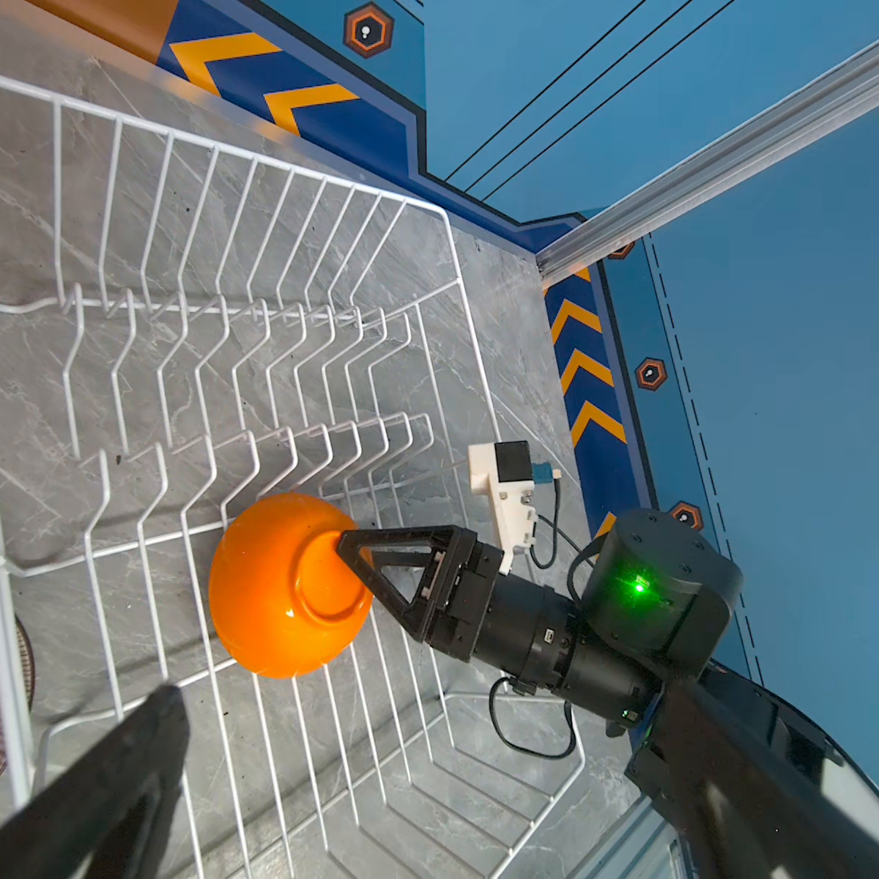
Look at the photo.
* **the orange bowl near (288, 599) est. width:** 9 centimetres
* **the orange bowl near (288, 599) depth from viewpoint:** 29 centimetres
